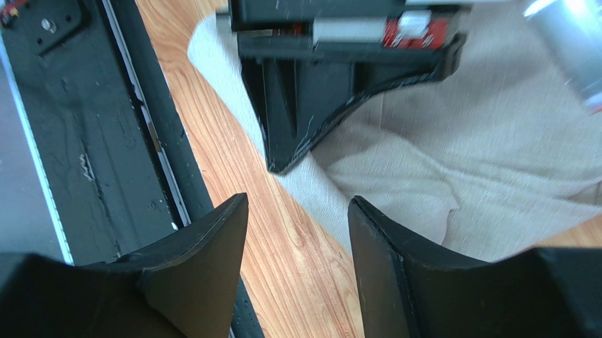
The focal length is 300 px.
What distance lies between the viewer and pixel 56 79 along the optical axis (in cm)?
29.0

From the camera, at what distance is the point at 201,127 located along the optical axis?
24.9 cm

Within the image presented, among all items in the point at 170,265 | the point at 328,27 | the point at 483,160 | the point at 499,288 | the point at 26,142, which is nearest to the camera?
the point at 499,288

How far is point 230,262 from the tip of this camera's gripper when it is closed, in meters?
0.046

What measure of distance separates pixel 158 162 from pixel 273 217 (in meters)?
0.118

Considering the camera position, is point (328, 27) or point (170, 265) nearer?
point (170, 265)

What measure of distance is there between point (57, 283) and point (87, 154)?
0.956ft

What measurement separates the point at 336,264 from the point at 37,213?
29.5 cm

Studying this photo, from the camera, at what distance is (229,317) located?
114mm

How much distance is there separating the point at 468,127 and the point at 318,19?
0.129 m

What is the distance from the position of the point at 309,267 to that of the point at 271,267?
30 mm

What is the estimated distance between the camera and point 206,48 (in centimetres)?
22.2

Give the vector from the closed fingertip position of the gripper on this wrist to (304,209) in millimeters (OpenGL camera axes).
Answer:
(6, -12, -64)

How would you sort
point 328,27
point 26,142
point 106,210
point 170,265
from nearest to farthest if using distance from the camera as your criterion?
point 170,265 < point 328,27 < point 106,210 < point 26,142

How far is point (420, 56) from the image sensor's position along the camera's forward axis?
0.356ft

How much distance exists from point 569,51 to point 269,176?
0.178m

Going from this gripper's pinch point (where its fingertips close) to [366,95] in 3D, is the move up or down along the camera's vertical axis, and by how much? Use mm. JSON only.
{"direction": "up", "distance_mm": 50}

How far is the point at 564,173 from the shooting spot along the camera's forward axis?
0.176 m

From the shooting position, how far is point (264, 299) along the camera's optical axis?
232 millimetres

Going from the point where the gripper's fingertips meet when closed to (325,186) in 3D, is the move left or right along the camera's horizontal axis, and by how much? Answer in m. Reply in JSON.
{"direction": "right", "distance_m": 0.020}

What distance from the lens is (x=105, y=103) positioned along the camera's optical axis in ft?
0.904

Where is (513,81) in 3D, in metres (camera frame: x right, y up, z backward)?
(0.132, 0.053, -0.184)

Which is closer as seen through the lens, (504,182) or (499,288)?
(499,288)

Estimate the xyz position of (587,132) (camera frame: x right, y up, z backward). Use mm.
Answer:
(167, 21, -173)

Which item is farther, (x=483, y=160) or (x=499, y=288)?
(x=483, y=160)

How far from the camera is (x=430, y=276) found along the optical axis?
2.19 inches

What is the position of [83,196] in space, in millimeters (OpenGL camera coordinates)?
(-198, -26, -278)
